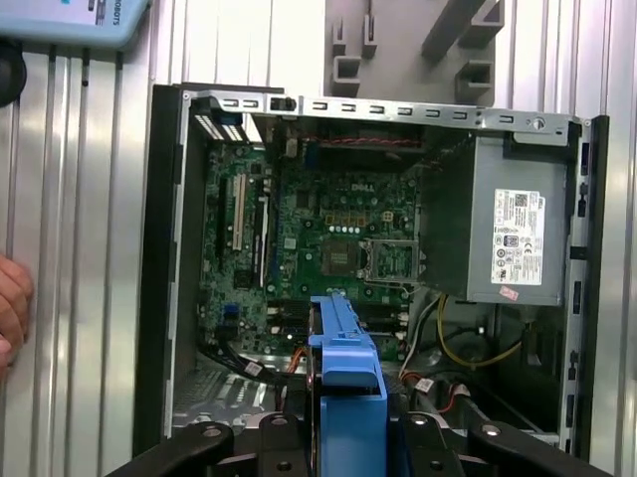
> Out of point x=118, y=298 and point x=310, y=131, which is closer in?
point x=310, y=131
> Out of point x=194, y=430 and point x=80, y=50, which is closer in?
point x=194, y=430
> Out of point x=249, y=382 and point x=548, y=452, which is closer in?
point x=548, y=452
> Out of the motherboard at x=328, y=229 and point x=183, y=416, which is closer in?
point x=183, y=416
> What's the straight distance from point x=80, y=50 over to the motherboard at x=328, y=229, in cm? Round it.
37
> Give me the direct distance from point x=310, y=131 to point x=183, y=416. Measure in cm. Round it.
26
